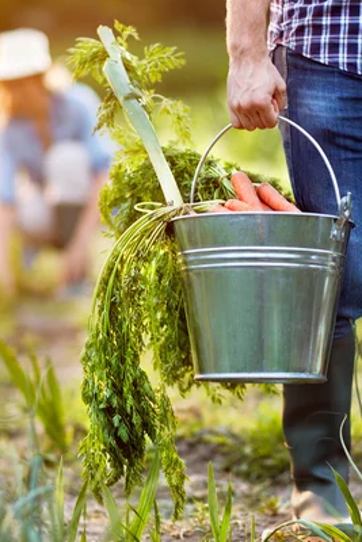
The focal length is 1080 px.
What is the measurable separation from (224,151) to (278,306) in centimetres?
672

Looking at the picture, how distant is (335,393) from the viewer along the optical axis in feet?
7.65

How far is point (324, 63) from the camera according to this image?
2.18 m

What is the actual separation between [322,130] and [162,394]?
626mm

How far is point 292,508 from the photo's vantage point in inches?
97.6

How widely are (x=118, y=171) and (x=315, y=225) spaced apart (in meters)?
0.63

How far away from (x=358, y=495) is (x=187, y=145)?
1011mm

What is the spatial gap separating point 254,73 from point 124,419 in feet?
2.33

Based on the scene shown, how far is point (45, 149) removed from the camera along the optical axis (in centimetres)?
617

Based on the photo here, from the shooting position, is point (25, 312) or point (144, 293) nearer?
point (144, 293)

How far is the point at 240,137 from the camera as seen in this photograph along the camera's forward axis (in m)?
8.75

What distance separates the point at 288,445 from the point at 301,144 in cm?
68

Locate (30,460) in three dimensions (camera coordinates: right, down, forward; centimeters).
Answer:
(-24, 31, 175)

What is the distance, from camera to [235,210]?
6.64 feet

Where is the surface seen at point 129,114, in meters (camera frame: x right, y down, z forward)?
(-0.11, -0.33, 2.25)

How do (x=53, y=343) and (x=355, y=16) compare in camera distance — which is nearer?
(x=355, y=16)

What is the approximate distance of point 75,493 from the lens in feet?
9.60

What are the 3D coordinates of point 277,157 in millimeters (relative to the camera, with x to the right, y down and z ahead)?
(726, -854, 8146)

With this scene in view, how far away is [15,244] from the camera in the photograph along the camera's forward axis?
6.48 metres

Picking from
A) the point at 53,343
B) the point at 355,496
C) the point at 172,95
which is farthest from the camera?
the point at 172,95

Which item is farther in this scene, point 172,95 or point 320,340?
point 172,95

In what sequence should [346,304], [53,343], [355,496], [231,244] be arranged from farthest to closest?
[53,343] > [355,496] > [346,304] > [231,244]

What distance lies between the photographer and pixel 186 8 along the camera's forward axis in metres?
23.9
